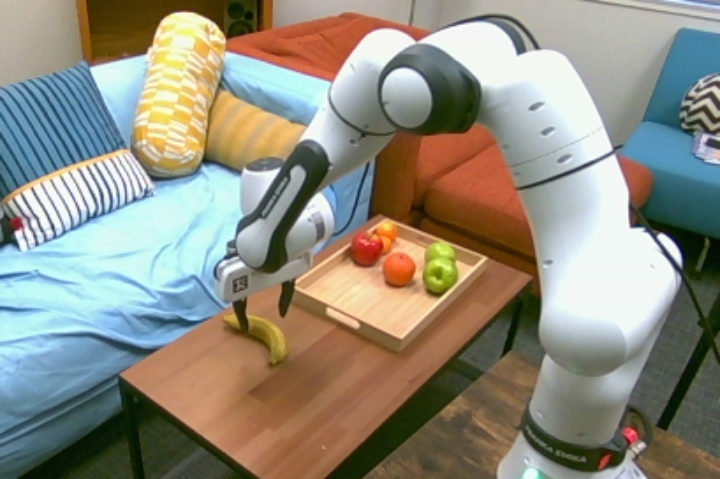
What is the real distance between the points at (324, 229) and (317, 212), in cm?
3.3
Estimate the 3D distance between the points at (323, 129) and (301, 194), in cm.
9.6
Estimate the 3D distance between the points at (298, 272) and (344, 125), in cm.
43.2
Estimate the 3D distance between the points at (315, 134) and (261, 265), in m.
0.23
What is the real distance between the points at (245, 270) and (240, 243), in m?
0.15
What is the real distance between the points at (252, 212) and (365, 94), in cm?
33.9
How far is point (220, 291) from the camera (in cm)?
126.2
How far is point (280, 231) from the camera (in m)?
1.05
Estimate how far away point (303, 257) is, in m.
1.32
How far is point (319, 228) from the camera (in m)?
1.14
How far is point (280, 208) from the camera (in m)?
1.04
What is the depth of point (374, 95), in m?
0.91
